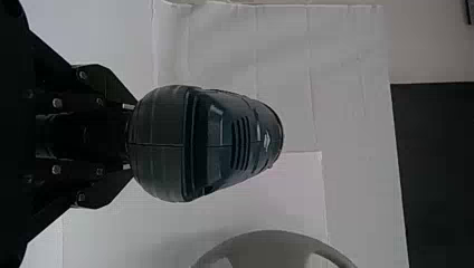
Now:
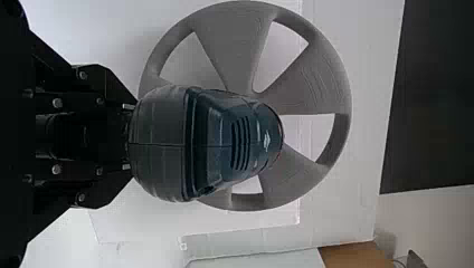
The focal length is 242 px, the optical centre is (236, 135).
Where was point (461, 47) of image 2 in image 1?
[459, 188]
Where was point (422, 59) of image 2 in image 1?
[426, 198]
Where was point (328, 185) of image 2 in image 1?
out of view
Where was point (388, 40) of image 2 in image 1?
[390, 182]
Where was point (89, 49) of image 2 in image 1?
[116, 255]
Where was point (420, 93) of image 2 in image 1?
[434, 232]
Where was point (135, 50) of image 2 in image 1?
[162, 256]
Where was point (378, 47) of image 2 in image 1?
[382, 188]
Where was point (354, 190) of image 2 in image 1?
out of view
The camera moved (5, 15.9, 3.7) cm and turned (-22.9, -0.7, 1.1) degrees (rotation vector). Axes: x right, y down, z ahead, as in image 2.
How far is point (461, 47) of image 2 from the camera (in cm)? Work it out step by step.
Match in image 1: (459, 188)
Lens distortion: small
Corrected for the turn = (459, 188) rotated by (22.9, 0.7, -1.1) degrees = (464, 86)
Disparity in y = 86 - 47 = 39 px
Pixels from centre = 86 - 135 = -49 px
Depth = (focal length * move down - pixels from centre * move ahead) / disparity = (242 * 15.9 - (-49) * 3.7) / 39 = (3847.8 - (-181.3)) / 39 = 4029.1 / 39 = 103.3 cm
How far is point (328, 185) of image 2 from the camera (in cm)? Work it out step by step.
Match in image 1: out of view, so can't triangulate
Estimated depth ~ 111.3 cm
